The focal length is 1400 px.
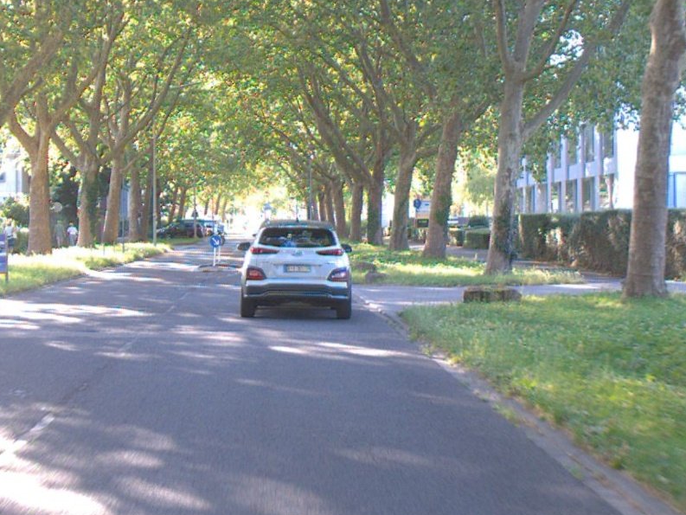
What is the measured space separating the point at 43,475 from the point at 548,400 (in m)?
4.62

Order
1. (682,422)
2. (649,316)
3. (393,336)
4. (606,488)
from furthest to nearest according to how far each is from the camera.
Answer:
(649,316)
(393,336)
(682,422)
(606,488)

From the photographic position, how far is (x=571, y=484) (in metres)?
8.52

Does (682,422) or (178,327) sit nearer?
(682,422)

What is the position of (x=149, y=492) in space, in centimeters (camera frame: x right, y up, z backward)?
(-110, -127, -796)

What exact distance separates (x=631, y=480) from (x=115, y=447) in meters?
3.44

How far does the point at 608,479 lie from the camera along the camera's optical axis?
8739 millimetres

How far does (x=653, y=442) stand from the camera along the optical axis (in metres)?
9.24

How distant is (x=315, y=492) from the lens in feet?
26.4

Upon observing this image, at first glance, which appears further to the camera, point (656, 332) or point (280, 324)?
point (280, 324)

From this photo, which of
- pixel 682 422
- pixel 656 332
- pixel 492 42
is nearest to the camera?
pixel 682 422

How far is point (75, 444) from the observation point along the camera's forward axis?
971 centimetres

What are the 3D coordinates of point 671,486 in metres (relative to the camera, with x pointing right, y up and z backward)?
(1.89, -1.25, -8.15)

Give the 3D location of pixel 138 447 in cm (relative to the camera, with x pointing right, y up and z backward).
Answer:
(-139, -123, -951)

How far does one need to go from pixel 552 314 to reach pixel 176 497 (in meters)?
14.2

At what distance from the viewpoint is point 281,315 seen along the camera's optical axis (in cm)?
2345

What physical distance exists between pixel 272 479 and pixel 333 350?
8.74 m

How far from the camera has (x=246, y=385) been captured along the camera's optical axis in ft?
43.5

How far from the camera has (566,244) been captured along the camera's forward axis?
5390 centimetres

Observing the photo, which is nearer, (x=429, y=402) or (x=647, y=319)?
(x=429, y=402)

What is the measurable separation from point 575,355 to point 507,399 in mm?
2013

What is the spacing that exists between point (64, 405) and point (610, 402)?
451 centimetres

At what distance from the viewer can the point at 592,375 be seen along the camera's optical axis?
1325 cm
